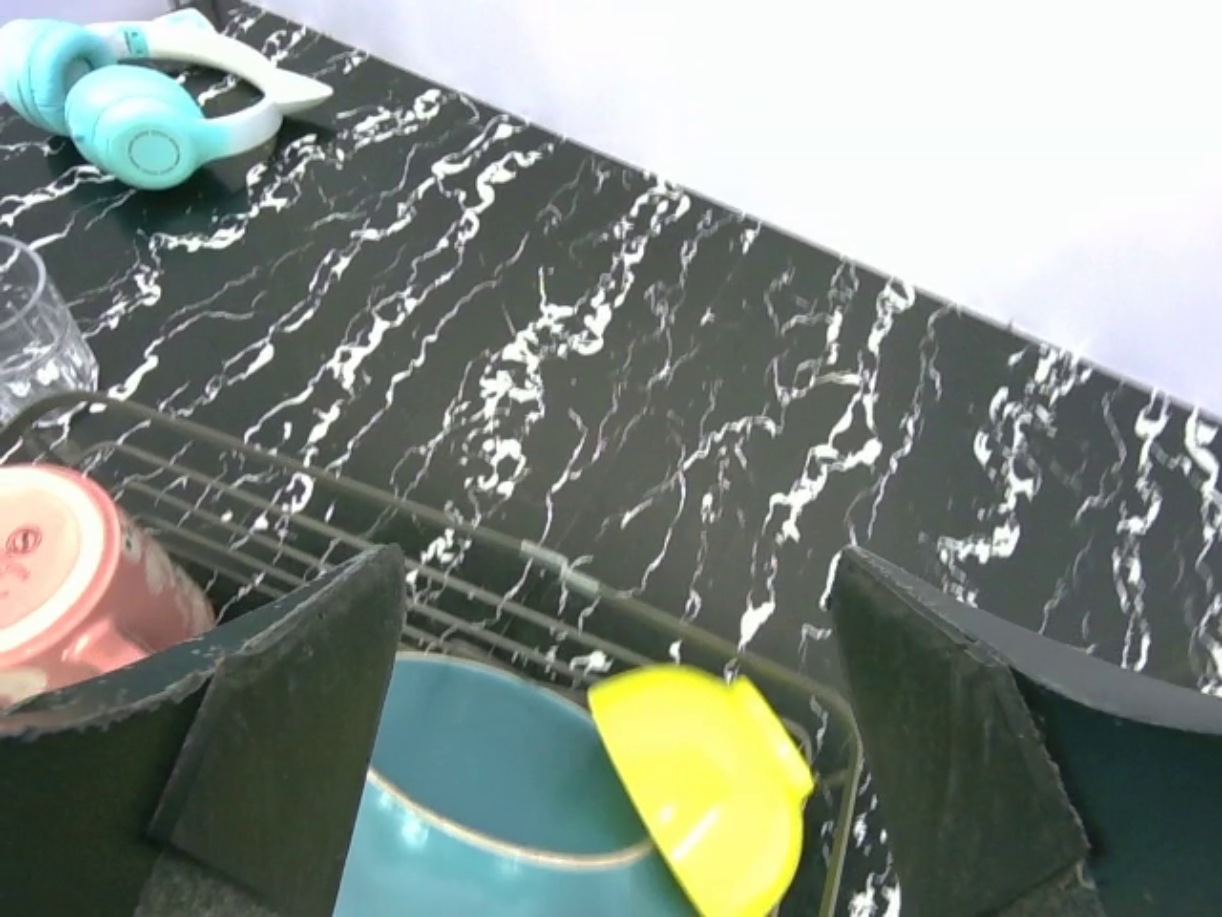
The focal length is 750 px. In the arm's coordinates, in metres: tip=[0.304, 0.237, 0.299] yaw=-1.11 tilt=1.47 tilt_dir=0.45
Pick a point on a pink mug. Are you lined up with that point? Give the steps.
Pink mug: at (96, 597)
Where the gripper would land if lowered straight down: (571, 764)
Gap right in the image ~ -0.181 m
Gap up in the image ~ 0.050 m
Image right, in the arm's axes = (cos(yaw), sin(yaw)) = (cos(-1.11), sin(-1.11)) = (0.445, -0.896)
Image up, in the arm's axes = (-sin(yaw), cos(yaw)) = (0.896, 0.445)
Move = gap right * image right + gap up * image up = -0.181 * (0.445, -0.896) + 0.050 * (0.896, 0.445) = (-0.036, 0.184) m
New position = tip + move = (0.304, 0.237) + (-0.036, 0.184) = (0.268, 0.421) m
Length of the move = sqrt((-0.036)**2 + 0.184**2) = 0.187 m
Lined up (within 0.02 m)? 0.187 >= 0.02, so no
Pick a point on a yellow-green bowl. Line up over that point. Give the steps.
Yellow-green bowl: at (715, 774)
Where the gripper would land if lowered straight down: (571, 764)
Gap right in the image ~ 0.052 m
Gap up in the image ~ -0.008 m
Image right, in the arm's axes = (cos(yaw), sin(yaw)) = (cos(-1.11), sin(-1.11)) = (0.445, -0.896)
Image up, in the arm's axes = (-sin(yaw), cos(yaw)) = (0.896, 0.445)
Move = gap right * image right + gap up * image up = 0.052 * (0.445, -0.896) + (-0.008) * (0.896, 0.445) = (0.016, -0.050) m
New position = tip + move = (0.304, 0.237) + (0.016, -0.050) = (0.320, 0.187) m
Length of the move = sqrt(0.016**2 + (-0.050)**2) = 0.052 m
Lined up before the move (within 0.02 m)? 0.052 >= 0.02, so no
